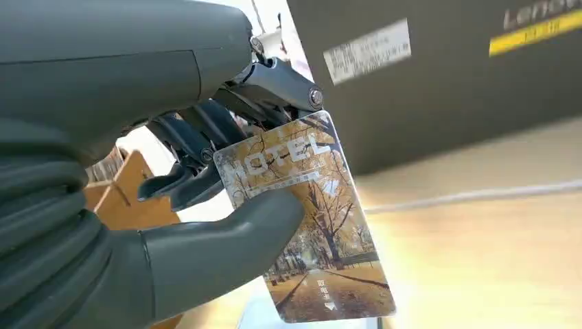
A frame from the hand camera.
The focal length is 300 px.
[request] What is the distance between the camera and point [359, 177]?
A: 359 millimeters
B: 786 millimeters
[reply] A
